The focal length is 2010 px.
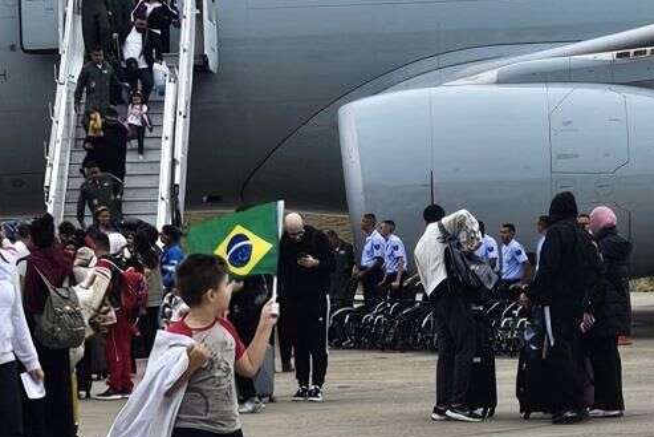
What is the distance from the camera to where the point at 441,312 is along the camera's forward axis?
13.3 meters

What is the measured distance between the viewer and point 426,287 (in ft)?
44.2

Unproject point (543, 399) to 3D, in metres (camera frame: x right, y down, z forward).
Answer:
(1.37, 1.14, 12.86)

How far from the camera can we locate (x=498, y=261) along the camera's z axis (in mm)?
17808

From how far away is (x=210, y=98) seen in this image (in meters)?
21.3

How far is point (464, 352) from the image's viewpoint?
514 inches

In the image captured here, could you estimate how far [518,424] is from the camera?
1285cm

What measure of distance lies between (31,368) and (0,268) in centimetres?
46

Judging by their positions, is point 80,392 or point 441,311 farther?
point 80,392

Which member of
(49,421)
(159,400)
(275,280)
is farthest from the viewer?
(275,280)

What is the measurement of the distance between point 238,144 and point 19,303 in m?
12.9

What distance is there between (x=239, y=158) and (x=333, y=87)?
146cm

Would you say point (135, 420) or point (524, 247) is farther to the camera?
point (524, 247)

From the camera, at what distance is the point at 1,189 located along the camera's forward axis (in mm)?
22060

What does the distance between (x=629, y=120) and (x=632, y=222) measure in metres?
0.95

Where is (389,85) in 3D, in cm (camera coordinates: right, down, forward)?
(65, -138, 2097)

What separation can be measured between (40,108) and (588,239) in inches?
379

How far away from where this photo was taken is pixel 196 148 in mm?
21697

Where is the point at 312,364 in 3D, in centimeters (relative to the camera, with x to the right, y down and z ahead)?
(-11, 110, 1531)

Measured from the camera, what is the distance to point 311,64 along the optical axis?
69.0ft

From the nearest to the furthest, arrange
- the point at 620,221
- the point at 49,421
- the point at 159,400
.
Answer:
the point at 159,400 → the point at 49,421 → the point at 620,221

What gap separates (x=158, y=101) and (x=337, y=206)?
2650mm
